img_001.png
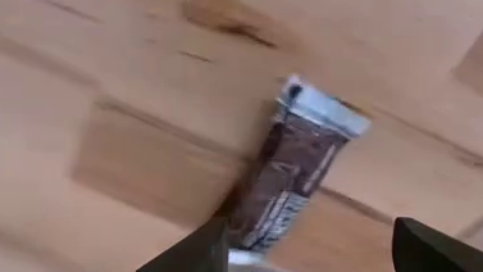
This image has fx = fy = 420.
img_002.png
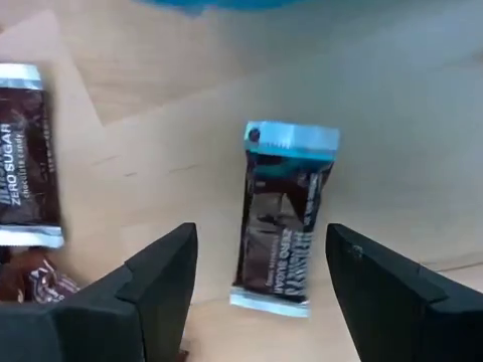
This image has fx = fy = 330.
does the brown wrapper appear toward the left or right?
left
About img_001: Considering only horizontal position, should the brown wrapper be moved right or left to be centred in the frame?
left
